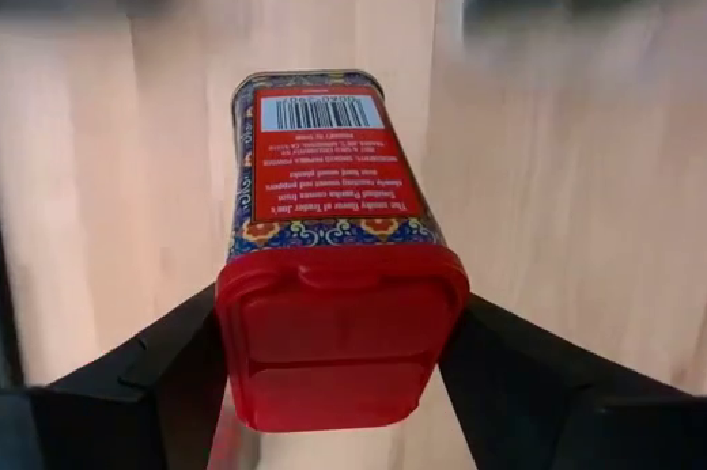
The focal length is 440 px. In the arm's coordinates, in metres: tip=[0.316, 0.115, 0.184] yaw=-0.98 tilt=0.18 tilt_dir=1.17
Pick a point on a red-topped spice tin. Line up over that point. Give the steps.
Red-topped spice tin: at (339, 275)
Where the gripper would land: (333, 306)
Offset right in the picture ≈ 0.001 m
Offset up in the picture ≈ 0.017 m
Picture right, in the arm's axes = (cos(yaw), sin(yaw)) = (cos(-0.98), sin(-0.98)) = (0.557, -0.830)
Picture up, in the arm's axes = (-sin(yaw), cos(yaw)) = (0.830, 0.557)
Move = offset right · picture right + offset up · picture up = 0.001 · (0.557, -0.830) + 0.017 · (0.830, 0.557) = (0.015, 0.009) m
Goal = tip + move = (0.316, 0.115) + (0.015, 0.009) = (0.331, 0.124) m
Length of the move = √(0.015² + 0.009²) = 0.017 m
Lined up to begin with (within 0.02 m)? 0.017 < 0.02, so yes
